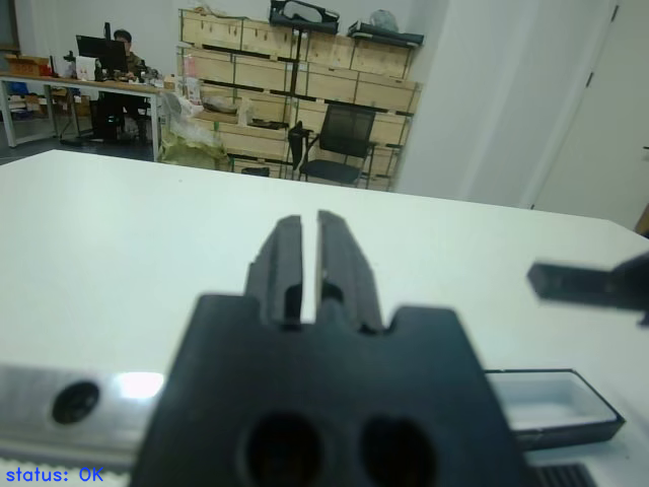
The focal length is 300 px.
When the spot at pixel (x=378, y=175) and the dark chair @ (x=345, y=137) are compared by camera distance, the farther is the spot at pixel (x=378, y=175).
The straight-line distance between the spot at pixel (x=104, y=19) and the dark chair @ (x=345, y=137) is 2.91 m.
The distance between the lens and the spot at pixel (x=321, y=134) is 2.38 m.
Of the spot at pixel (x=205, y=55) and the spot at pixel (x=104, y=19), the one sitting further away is the spot at pixel (x=104, y=19).
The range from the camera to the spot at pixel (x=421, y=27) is 2.55 m.
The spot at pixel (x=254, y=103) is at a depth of 2.69 m.
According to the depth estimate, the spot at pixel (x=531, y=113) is 2.36 m from the camera.
